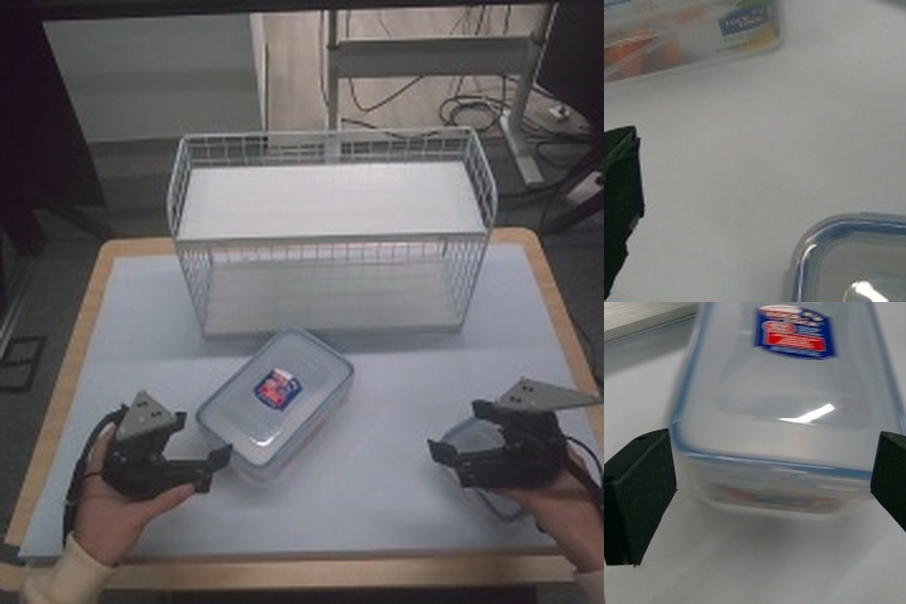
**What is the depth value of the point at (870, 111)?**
The estimated depth of the point at (870, 111) from the camera is 8.9 in.

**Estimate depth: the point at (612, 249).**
From the look of it, the point at (612, 249) is 3.1 in from the camera.

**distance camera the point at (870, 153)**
The depth of the point at (870, 153) is 8.3 in.

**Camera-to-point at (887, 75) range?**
From where the picture was taken, the point at (887, 75) is about 9.3 in away.

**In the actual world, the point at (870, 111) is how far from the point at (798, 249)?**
distance from the point at (870, 111) to the point at (798, 249) is roughly 4.5 in

